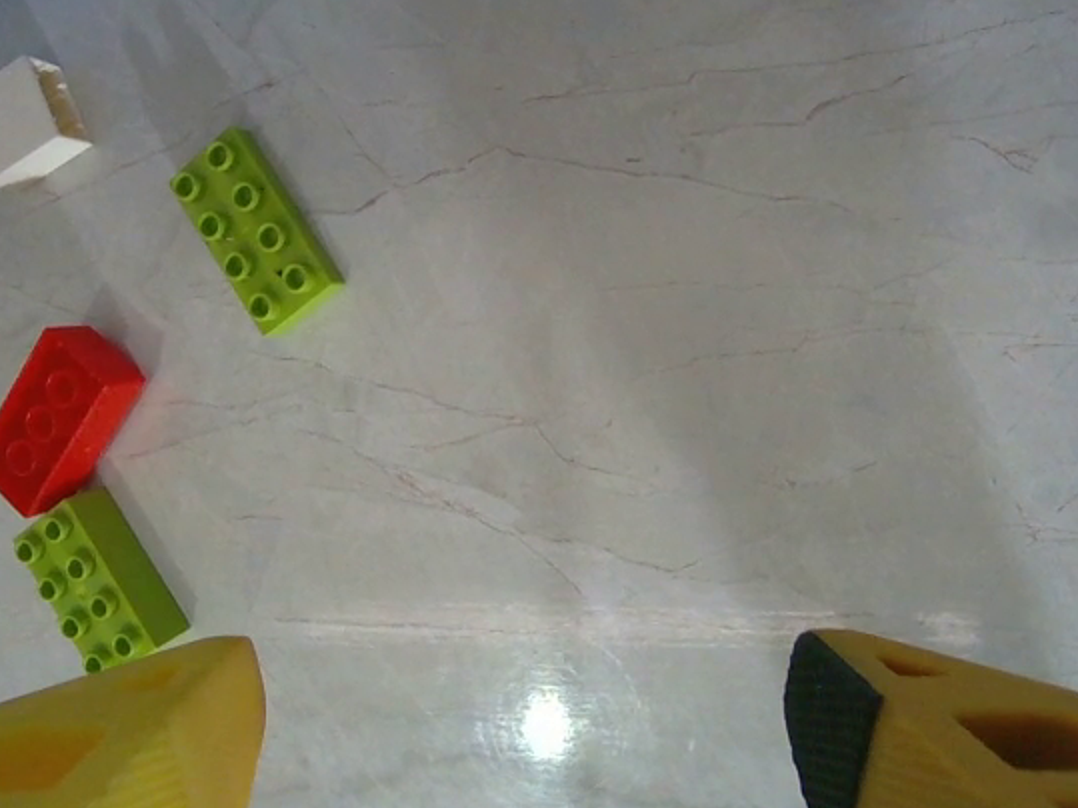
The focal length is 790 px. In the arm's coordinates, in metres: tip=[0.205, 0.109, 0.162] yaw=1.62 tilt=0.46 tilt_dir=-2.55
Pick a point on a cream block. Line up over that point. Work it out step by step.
Cream block: pixel (23, 123)
Going straight down, the gripper lands at: (646, 462)
Offset right in the image: about -0.212 m
Offset up in the image: about 0.116 m
Image right, in the arm's axes = (cos(yaw), sin(yaw)) = (cos(1.62), sin(1.62)) = (-0.049, 0.999)
Image up, in the arm's axes = (-sin(yaw), cos(yaw)) = (-0.999, -0.049)
Move = offset right * image right + offset up * image up = -0.212 * (-0.049, 0.999) + 0.116 * (-0.999, -0.049) = (-0.105, -0.217) m
Goal = tip + move = (0.205, 0.109) + (-0.105, -0.217) = (0.100, -0.108) m
Length of the move = sqrt((-0.105)^2 + (-0.217)^2) = 0.241 m
Already lined up (within 0.02 m)? 0.241 >= 0.02, so no
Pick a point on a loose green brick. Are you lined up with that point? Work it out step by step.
Loose green brick: pixel (257, 231)
Going straight down, the gripper lands at: (646, 462)
Offset right in the image: about -0.125 m
Offset up in the image: about 0.074 m
Image right, in the arm's axes = (cos(yaw), sin(yaw)) = (cos(1.62), sin(1.62)) = (-0.049, 0.999)
Image up, in the arm's axes = (-sin(yaw), cos(yaw)) = (-0.999, -0.049)
Move = offset right * image right + offset up * image up = -0.125 * (-0.049, 0.999) + 0.074 * (-0.999, -0.049) = (-0.068, -0.129) m
Goal = tip + move = (0.205, 0.109) + (-0.068, -0.129) = (0.137, -0.020) m
Length of the move = sqrt((-0.068)^2 + (-0.129)^2) = 0.146 m
Lined up (within 0.02 m)? 0.146 >= 0.02, so no
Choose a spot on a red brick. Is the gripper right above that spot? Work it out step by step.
Red brick: pixel (55, 419)
Going straight down, the gripper lands at: (646, 462)
Offset right in the image: about -0.202 m
Offset up in the image: about 0.013 m
Image right, in the arm's axes = (cos(yaw), sin(yaw)) = (cos(1.62), sin(1.62)) = (-0.049, 0.999)
Image up, in the arm's axes = (-sin(yaw), cos(yaw)) = (-0.999, -0.049)
Move = offset right * image right + offset up * image up = -0.202 * (-0.049, 0.999) + 0.013 * (-0.999, -0.049) = (-0.003, -0.202) m
Goal = tip + move = (0.205, 0.109) + (-0.003, -0.202) = (0.202, -0.093) m
Length of the move = sqrt((-0.003)^2 + (-0.202)^2) = 0.202 m
Lined up (within 0.02 m)? 0.202 >= 0.02, so no
